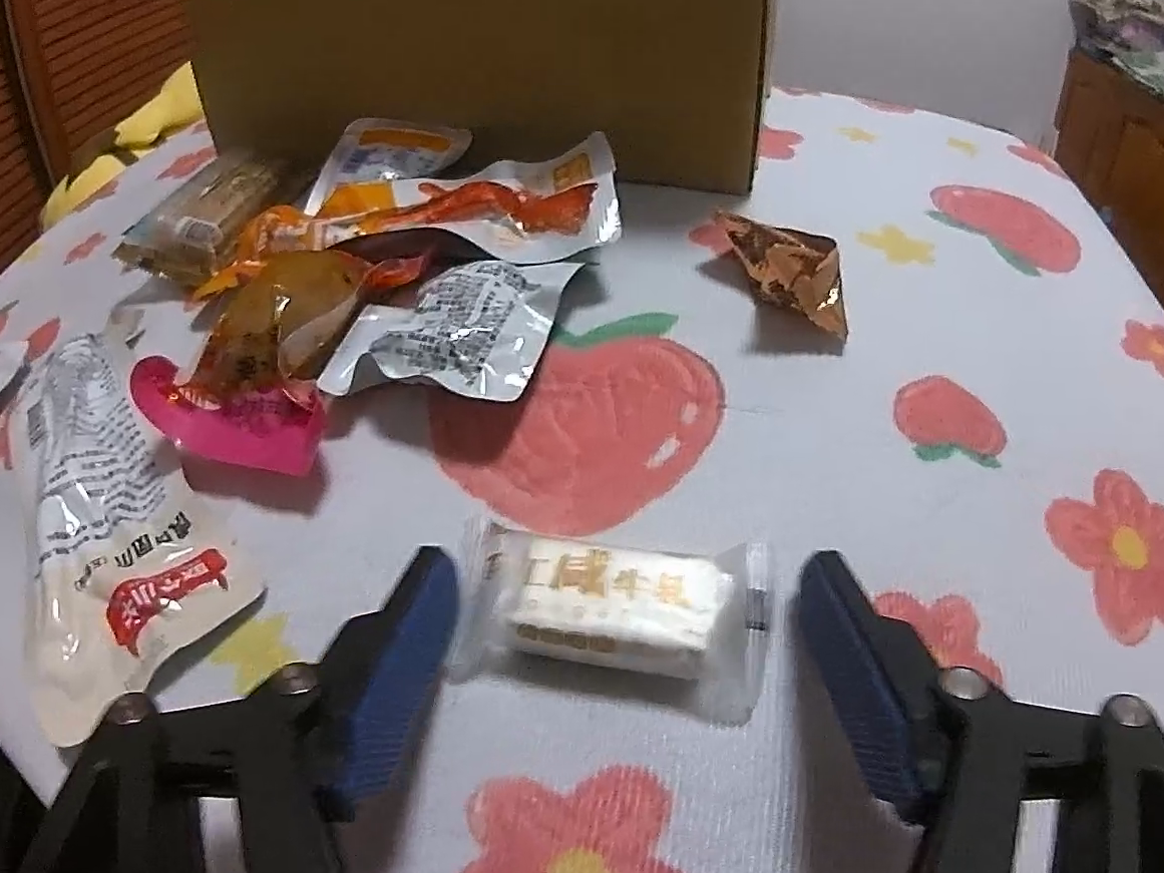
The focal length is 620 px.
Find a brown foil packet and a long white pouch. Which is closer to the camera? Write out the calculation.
Brown foil packet: at (790, 268), depth ≈ 18.0 cm
Long white pouch: at (103, 515), depth ≈ 12.0 cm
Depths: 12.0 < 18.0
Closer to the camera: long white pouch
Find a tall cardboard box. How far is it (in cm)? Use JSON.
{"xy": [494, 32], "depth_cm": 21.2}
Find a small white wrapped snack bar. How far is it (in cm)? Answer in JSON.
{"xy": [614, 604], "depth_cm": 10.6}
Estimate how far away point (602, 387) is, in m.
0.167
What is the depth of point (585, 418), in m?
0.159
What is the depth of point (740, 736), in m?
0.101
